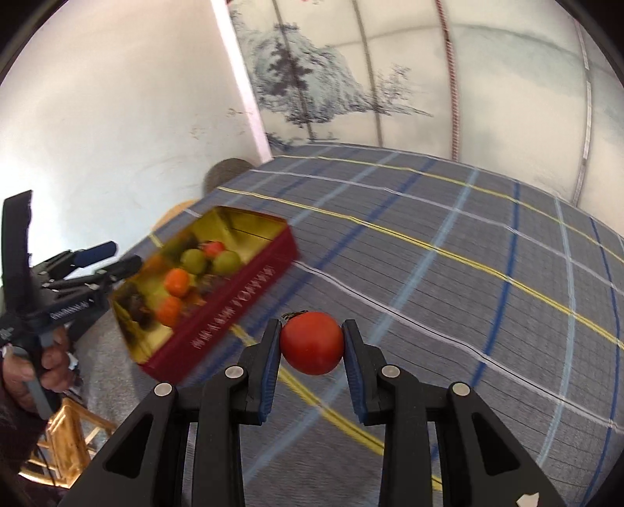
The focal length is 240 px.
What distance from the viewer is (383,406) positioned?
63 mm

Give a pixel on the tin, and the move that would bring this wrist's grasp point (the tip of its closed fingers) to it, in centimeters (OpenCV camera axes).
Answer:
(234, 300), offset (-8.1, 0.1, 11.2)

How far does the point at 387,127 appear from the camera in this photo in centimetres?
96.9

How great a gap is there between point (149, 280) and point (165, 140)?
4.848 ft

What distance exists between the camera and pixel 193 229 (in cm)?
35.4

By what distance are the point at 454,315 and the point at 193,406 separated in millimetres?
224

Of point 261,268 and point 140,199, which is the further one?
point 140,199

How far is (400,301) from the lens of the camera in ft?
0.744

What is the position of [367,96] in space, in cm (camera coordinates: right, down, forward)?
(28.1, -82.9, 94.9)

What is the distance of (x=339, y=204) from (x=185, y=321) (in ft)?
0.961

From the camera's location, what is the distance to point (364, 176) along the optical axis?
0.453 metres

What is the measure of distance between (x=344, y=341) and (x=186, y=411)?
0.076m

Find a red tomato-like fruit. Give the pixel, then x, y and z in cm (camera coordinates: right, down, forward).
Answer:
(312,342), at (0.1, 3.5, 10.4)

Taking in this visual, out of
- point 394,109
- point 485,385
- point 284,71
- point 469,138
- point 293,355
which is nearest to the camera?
point 293,355

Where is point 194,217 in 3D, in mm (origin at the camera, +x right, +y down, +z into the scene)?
(-263, -108, 489)

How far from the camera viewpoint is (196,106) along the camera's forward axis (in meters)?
1.277

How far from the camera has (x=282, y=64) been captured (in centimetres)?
108.7

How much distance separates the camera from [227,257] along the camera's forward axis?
0.286 meters

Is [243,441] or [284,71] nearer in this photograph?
[243,441]
